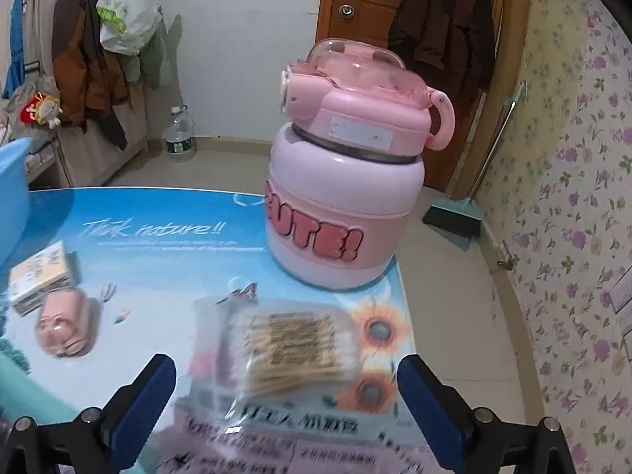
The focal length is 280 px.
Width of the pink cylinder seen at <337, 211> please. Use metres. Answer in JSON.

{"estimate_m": 0.093}

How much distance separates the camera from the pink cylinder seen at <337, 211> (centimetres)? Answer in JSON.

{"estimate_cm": 14.6}

